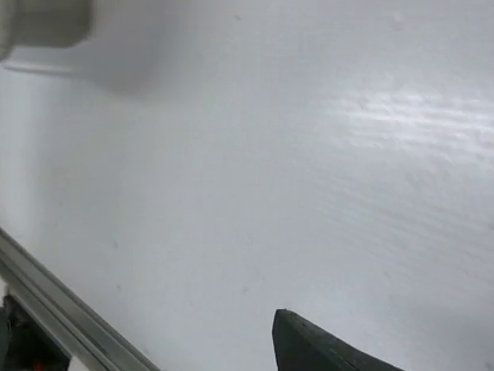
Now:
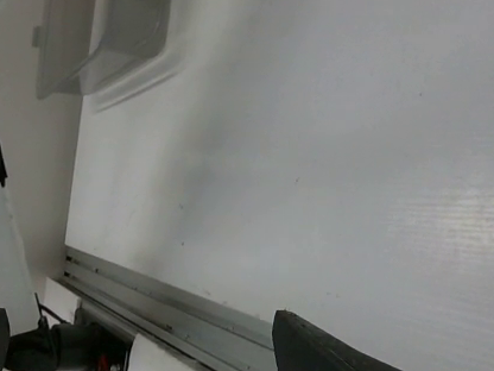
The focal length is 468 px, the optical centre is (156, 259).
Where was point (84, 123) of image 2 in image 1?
out of view
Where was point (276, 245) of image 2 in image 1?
[219, 344]
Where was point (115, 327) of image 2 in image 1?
[49, 334]
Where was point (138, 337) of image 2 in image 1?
[75, 358]
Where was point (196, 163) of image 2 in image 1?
[131, 204]
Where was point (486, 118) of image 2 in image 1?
[450, 341]
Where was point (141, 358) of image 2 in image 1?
out of view
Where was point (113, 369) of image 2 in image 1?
out of view
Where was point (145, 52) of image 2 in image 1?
[64, 38]
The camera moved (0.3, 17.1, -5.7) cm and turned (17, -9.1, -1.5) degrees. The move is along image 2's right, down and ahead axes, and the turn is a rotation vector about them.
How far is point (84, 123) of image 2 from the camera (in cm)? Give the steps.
In image 1: out of view, so can't triangulate
Depth ≈ 79.3 cm
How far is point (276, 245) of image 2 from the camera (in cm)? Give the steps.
In image 1: (219, 344)
Lens distortion: small
Without the rotation = (219, 344) rotated by (-17, 9.1, 1.5) degrees = (304, 510)
Disparity in y = 510 - 245 = 265 px
Pixels from centre = 510 - 259 = 251 px
Depth = (focal length · move down - pixels from centre · move ahead) / disparity = (468 · 17.1 - 251 · (-5.7)) / 265 = (8002.8 - (-1430.7)) / 265 = 9433.5 / 265 = 35.6 cm
